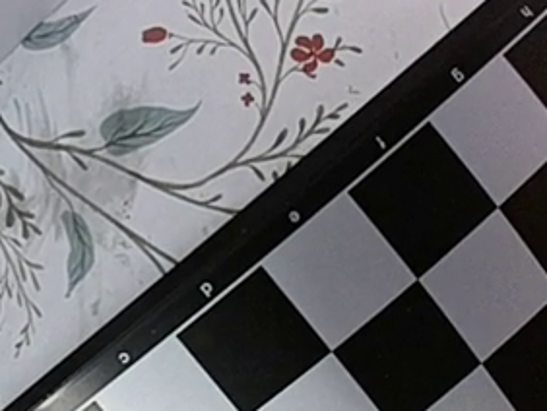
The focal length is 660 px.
Find out if the chessboard @ (462, 349) is farther than 7.7 centimetres from the camera Yes.
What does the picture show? A black and light grey checkered board with a lettered black border lies on a white surface printed with leaves, branches and red flowers.
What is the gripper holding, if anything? Nothing visible; no gripper in view
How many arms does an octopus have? An octopus has eight arms.
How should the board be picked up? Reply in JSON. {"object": "checkered board", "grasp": "hold by the black border", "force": "gentle but firm", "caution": "keep it level and avoid bending it"}
